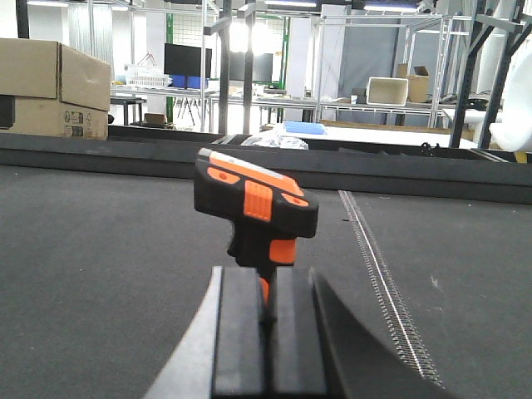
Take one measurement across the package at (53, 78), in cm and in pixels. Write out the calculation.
Actual size ≈ 21.0 cm
Edge pixels: (50, 134), (56, 42)
Apparent size = √((56 - 50)² + (134 - 42)²) = 92 px
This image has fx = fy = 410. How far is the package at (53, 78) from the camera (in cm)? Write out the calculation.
Depth = focal length · actual size / apparent size = 410 · 21.0 / 92 = 93.6 cm
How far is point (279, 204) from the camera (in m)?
0.288
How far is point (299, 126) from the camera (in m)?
2.229
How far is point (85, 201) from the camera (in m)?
0.753
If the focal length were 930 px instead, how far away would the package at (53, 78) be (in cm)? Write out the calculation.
Depth = focal length · actual size / apparent size = 930 · 21.0 / 92 = 212.3 cm
